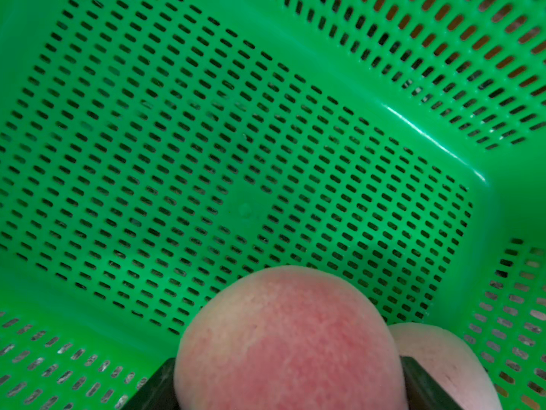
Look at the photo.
L/R of the green basket seen at <203, 156> w.r.t. gripper = left
the green basket seen at <203, 156> depth estimate (centimeters) = 15
